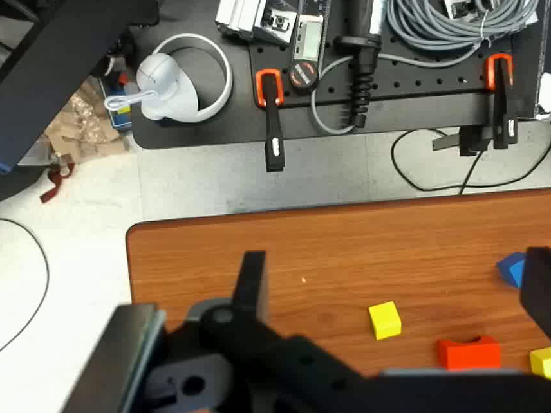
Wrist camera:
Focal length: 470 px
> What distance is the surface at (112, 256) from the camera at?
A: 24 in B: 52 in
B
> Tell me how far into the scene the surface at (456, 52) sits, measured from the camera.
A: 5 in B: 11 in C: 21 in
C
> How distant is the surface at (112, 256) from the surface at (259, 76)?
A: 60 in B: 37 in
B
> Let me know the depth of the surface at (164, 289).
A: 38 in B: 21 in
B
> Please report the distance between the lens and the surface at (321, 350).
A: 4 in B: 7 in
A
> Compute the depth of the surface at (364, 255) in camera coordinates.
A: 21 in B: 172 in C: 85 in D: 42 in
A
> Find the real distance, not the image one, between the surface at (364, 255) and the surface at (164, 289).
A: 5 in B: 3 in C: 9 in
C
